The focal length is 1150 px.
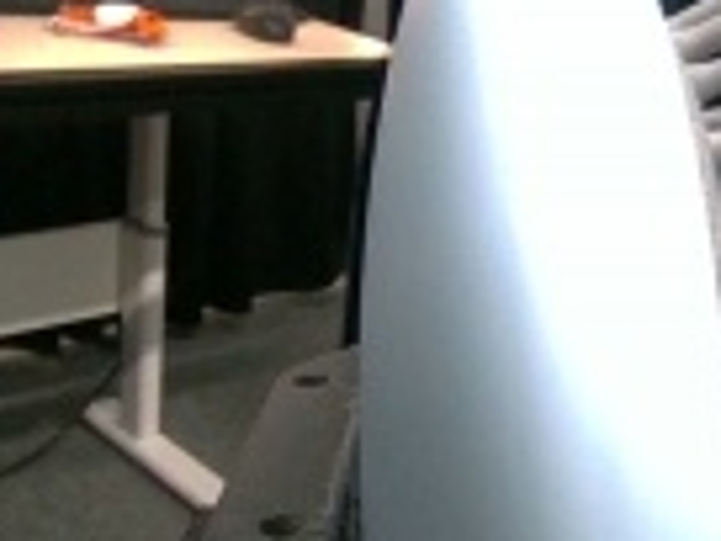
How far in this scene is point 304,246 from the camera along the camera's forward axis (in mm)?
2357

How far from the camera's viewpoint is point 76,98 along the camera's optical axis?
108.1 centimetres

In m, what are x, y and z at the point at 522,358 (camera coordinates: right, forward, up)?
(0.009, 0.061, -0.005)

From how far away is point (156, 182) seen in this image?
68.21 inches

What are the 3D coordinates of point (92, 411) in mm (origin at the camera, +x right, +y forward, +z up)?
(-438, 1963, -236)

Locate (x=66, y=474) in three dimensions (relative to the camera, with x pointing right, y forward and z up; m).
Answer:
(-0.448, 1.818, -0.317)

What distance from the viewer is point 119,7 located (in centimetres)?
136.3

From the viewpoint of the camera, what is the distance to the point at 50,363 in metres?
2.143

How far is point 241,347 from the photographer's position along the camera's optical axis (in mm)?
2268

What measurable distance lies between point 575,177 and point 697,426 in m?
0.015

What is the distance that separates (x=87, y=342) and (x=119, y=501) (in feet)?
1.672

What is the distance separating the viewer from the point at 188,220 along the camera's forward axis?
2174 millimetres

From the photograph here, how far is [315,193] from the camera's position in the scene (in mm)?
2325

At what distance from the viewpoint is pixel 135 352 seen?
5.958 ft

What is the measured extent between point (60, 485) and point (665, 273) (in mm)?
1818

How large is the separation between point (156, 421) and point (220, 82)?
828mm
